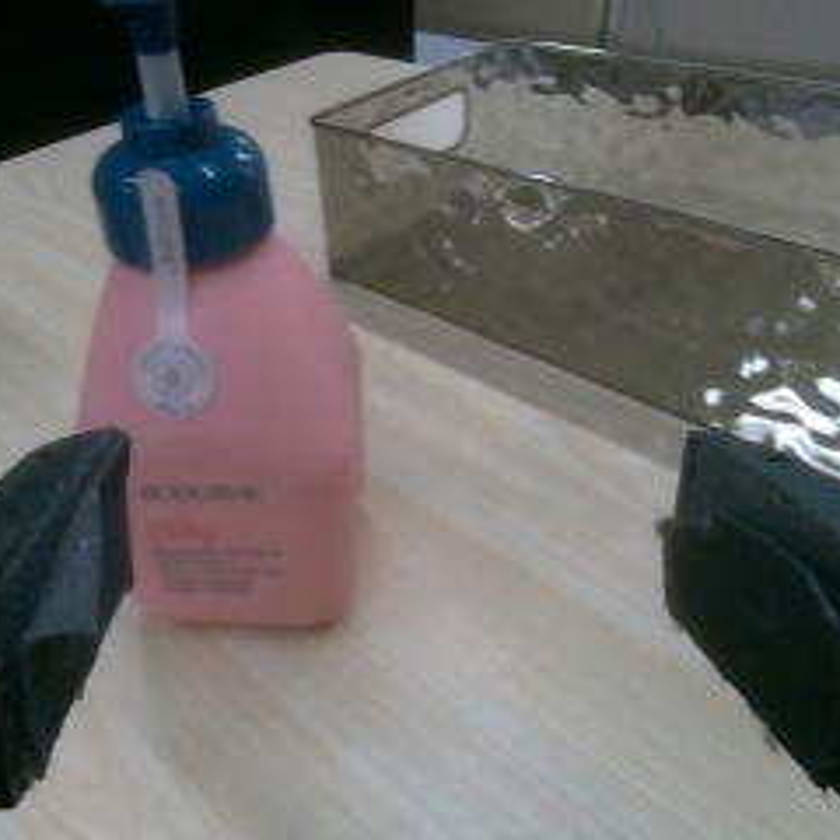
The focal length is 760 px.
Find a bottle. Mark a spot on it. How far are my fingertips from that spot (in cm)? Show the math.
Where the fingertips would meet: at (387, 464), depth ≈ 11.2 cm
Bottle: at (236, 456), depth ≈ 17.5 cm
Ahead = object depth − fingertip depth = 17.5 − 11.2 = 6.3 cm
Right of the fingertips ≈ -3.0 cm
Down from the fingertips ≈ 0.2 cm
Straight-line distance = √(ahead² + right² + down²) = √(6.3² + (-3.0)² + 0.2²) = 7.0 cm
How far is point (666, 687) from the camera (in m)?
0.20
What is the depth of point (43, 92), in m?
1.08
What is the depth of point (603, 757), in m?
0.19
